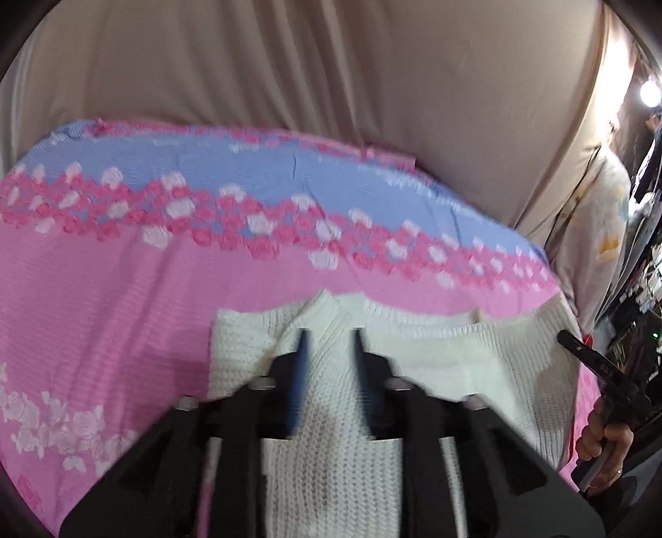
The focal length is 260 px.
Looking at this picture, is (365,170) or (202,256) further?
(365,170)

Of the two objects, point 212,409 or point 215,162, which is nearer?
point 212,409

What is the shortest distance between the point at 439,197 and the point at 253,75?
0.487 metres

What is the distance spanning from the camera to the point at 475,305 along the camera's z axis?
1.081 feet

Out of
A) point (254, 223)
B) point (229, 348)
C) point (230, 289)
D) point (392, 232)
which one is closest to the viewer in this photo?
point (229, 348)

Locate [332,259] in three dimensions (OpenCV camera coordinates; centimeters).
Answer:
(0.3, -1.0, 28.3)

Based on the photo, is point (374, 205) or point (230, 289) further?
point (374, 205)

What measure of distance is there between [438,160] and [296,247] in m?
0.466

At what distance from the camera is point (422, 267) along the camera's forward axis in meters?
0.339

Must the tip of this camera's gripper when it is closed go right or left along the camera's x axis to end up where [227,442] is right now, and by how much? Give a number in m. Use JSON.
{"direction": "left", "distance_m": 0.026}

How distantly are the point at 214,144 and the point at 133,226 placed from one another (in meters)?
0.210

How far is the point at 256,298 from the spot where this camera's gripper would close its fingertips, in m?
0.106

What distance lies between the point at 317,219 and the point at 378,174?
0.204 m

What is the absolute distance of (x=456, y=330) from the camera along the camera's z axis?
260mm

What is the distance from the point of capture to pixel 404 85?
1.291 feet

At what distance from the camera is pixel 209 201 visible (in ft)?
0.897

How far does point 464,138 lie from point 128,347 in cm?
66.8

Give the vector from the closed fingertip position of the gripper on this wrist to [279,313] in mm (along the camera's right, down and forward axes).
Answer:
(-40, 2, 71)

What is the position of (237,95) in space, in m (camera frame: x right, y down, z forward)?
(-0.187, -0.355, 0.407)

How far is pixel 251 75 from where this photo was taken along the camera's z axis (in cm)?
37.6

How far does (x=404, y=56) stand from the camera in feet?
1.122

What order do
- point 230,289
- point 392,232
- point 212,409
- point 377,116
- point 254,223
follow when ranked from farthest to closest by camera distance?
point 377,116
point 392,232
point 254,223
point 230,289
point 212,409

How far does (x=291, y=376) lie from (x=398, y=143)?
0.575 m

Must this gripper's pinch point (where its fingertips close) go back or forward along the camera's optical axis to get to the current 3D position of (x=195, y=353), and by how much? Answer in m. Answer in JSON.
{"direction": "forward", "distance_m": 0.029}

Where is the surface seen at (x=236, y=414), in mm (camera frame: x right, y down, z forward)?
(-27, 43, 62)

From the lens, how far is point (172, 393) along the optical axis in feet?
0.432

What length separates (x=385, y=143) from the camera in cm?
52.8
